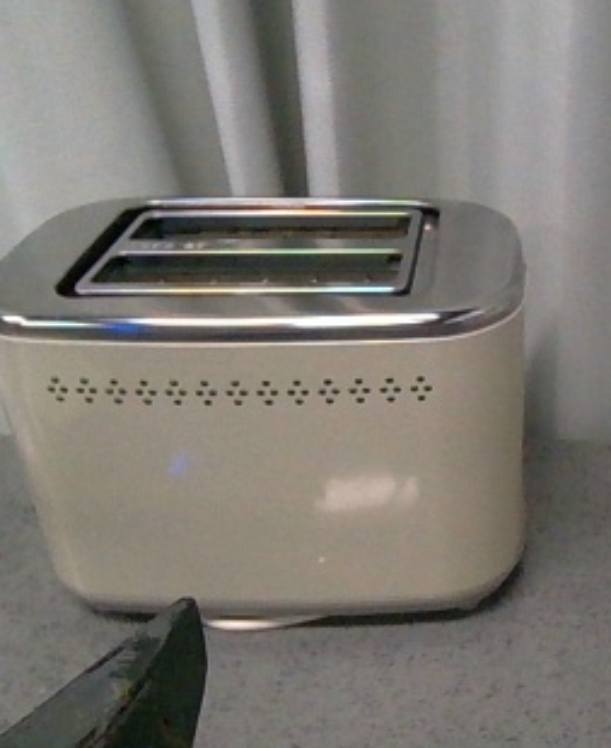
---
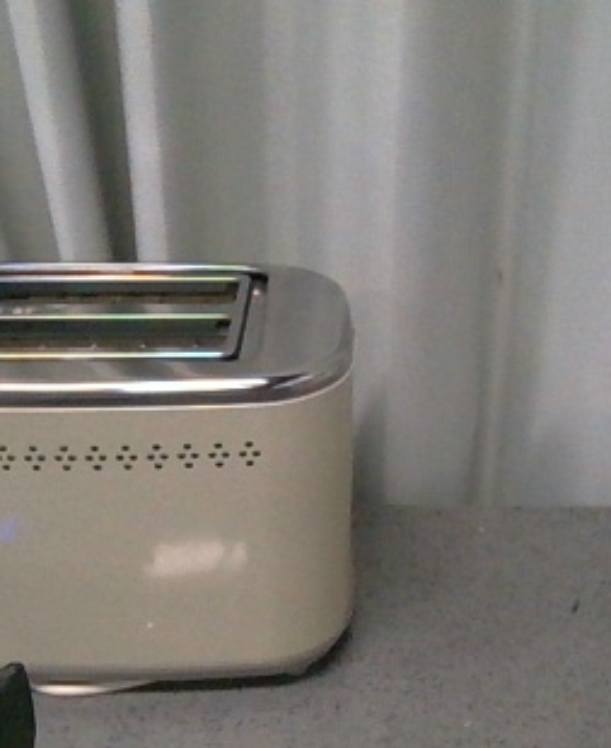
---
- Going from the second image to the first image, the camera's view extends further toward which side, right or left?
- left
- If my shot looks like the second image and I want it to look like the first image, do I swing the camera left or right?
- left
